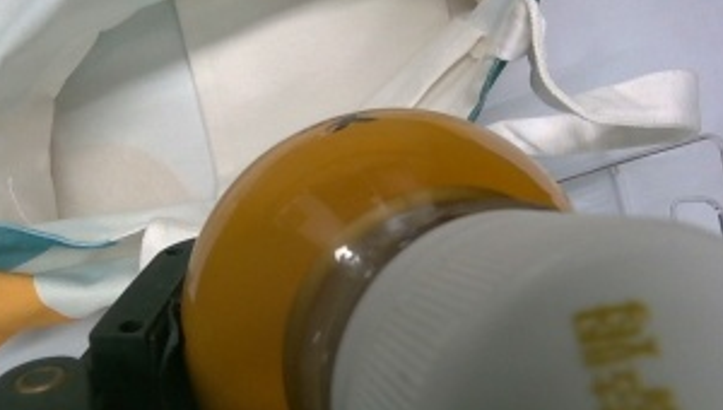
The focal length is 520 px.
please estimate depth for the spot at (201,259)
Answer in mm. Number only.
86
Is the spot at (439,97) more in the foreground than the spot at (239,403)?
No
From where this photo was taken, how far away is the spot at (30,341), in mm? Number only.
262
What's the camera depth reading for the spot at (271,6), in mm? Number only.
296
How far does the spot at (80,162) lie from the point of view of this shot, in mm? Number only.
269
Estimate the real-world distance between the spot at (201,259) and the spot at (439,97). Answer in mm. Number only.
180
